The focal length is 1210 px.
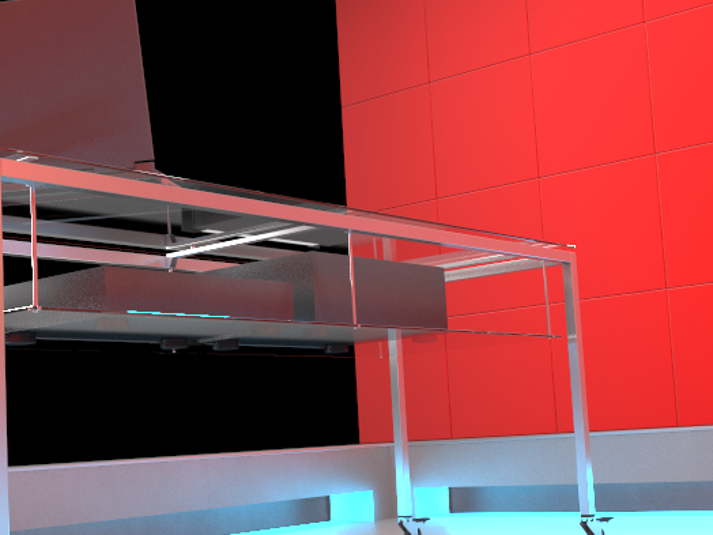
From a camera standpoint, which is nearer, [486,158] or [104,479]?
[104,479]

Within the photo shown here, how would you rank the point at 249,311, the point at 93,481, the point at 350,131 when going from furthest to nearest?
1. the point at 350,131
2. the point at 93,481
3. the point at 249,311

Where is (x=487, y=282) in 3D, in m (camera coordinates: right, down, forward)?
(0.53, 0.06, 4.86)

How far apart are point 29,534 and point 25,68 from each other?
171 centimetres

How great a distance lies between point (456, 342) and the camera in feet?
8.75

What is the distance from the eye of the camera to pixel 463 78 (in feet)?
16.5

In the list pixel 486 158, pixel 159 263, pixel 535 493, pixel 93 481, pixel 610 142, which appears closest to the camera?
pixel 159 263

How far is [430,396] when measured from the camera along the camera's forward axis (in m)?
5.00

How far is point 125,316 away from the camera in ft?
5.88

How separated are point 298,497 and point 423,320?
136 cm

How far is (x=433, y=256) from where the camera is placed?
2.80 meters

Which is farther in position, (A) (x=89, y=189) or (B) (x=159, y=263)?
(B) (x=159, y=263)

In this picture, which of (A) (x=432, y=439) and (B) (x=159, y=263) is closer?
(B) (x=159, y=263)

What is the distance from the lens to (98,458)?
4161 millimetres

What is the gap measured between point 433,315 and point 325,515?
5.64 ft

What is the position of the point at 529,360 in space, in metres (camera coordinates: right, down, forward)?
(0.68, 0.36, 4.70)

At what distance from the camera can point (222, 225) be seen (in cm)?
226

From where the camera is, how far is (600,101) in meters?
4.59

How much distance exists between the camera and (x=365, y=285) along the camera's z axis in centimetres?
243

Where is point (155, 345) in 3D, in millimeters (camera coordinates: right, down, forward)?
(-382, 148, 2310)

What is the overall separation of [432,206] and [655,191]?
1020mm

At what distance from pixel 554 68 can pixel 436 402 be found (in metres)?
1.43

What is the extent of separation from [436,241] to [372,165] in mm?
2957
